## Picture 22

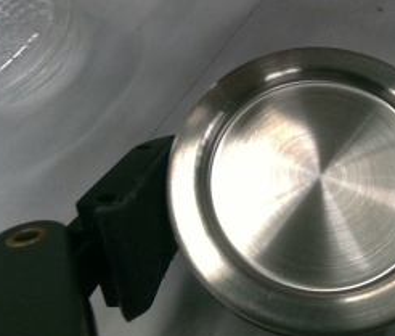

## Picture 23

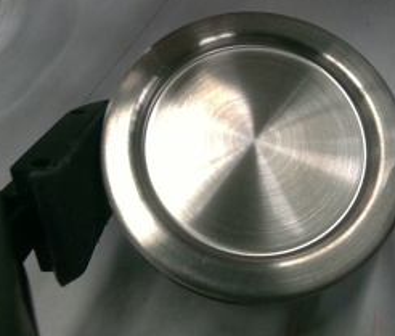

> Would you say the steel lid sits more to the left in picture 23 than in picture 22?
yes
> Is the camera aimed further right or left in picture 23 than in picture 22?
right
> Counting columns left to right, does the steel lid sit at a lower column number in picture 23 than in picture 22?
yes
